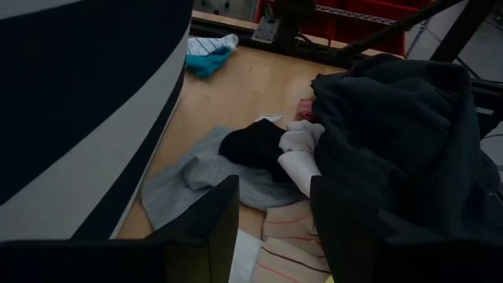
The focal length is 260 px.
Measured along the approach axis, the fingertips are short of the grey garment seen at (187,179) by 7 in.
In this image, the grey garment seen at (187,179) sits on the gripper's left.
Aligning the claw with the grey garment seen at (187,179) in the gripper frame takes 3 in to the left and 3 in down.
